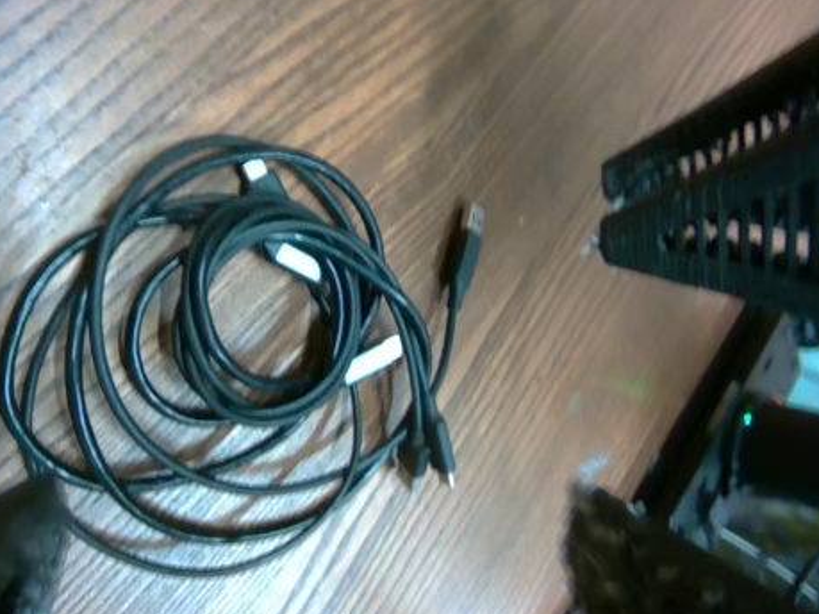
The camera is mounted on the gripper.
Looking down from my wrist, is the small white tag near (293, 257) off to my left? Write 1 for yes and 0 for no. 1
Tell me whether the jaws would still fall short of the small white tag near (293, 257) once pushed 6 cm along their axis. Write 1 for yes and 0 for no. 1
